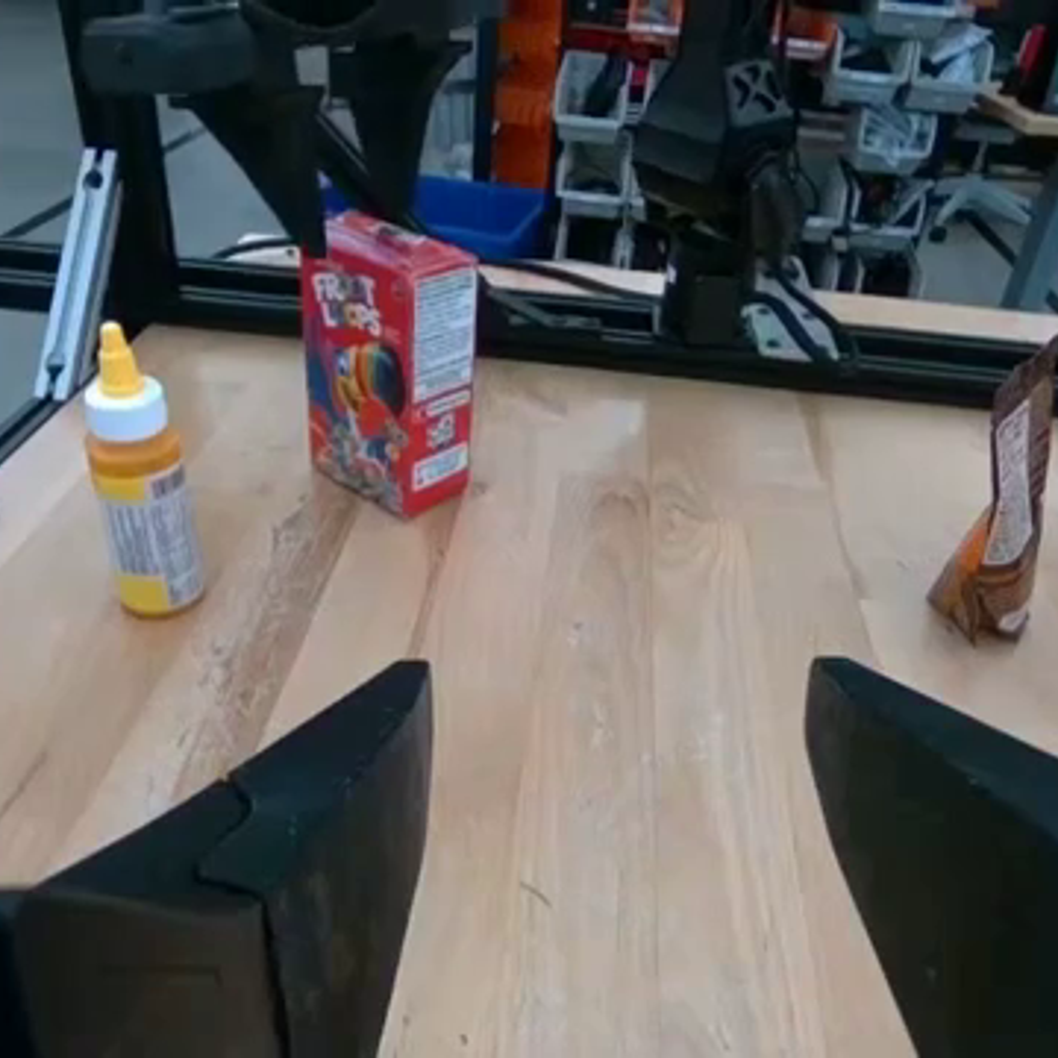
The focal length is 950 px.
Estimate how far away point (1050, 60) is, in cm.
180.6
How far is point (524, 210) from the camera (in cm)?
215.8
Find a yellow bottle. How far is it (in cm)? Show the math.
Location: (139, 471)
Edges: (108, 323), (166, 612)
Apparent size = √((166 - 108)² + (612 - 323)²) = 295 px
True size ≈ 11.6 cm
Distance = focal length × true size / apparent size = 950 × 11.6 / 295 = 37.4 cm
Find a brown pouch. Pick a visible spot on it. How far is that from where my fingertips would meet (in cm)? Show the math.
Where the fingertips would meet: pixel (617, 699), depth ≈ 10.9 cm
Brown pouch: pixel (980, 592), depth ≈ 39.6 cm
Ahead = object depth - fingertip depth = 39.6 - 10.9 = 28.7 cm
Right of the fingertips ≈ 17.9 cm
Down from the fingertips ≈ 0.5 cm
Distance = √(ahead² + right² + down²) = √(28.7² + 17.9² + 0.5²) = 33.8 cm
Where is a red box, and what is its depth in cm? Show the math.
Location: (392, 280)
Edges: (389, 224), (389, 509)
Apparent size = 509 - 224 = 285 px
True size ≈ 13.0 cm
Distance = focal length × true size / apparent size = 950 × 13.0 / 285 = 43.3 cm
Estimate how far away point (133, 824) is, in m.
0.31
